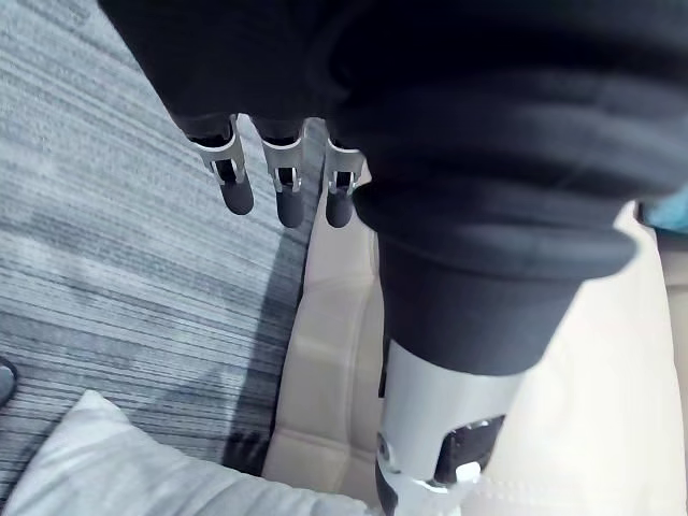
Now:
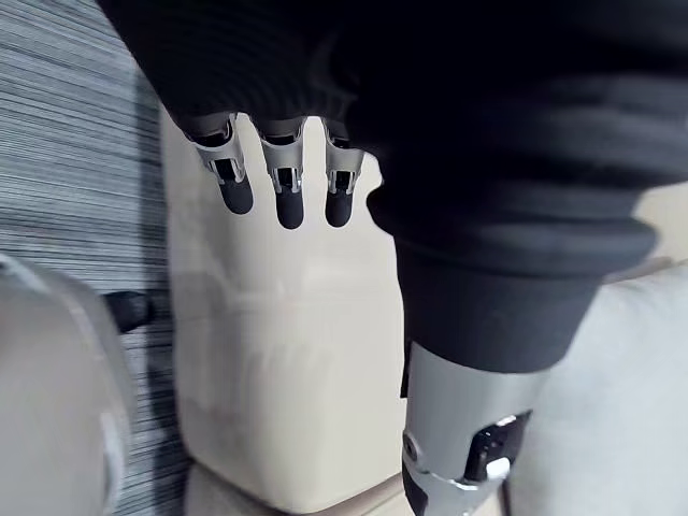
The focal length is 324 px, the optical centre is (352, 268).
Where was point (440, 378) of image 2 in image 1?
on the gripper
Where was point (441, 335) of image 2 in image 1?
on the gripper
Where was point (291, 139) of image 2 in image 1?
on the gripper
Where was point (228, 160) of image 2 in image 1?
on the gripper
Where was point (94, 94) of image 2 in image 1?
hidden
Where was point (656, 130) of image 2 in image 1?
on the gripper
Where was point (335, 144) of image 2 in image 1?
on the gripper
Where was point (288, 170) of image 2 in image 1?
on the gripper
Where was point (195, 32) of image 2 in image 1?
on the gripper
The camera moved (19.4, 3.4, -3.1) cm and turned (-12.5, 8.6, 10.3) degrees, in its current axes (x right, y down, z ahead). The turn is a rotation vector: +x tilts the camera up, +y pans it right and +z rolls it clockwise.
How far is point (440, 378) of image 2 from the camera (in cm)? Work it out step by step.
Same point in image 1: it moves with the camera, so can't triangulate
Estimated depth ~ 7.0 cm
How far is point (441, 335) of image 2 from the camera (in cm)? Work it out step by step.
Same point in image 1: it moves with the camera, so can't triangulate
Estimated depth ~ 6.6 cm
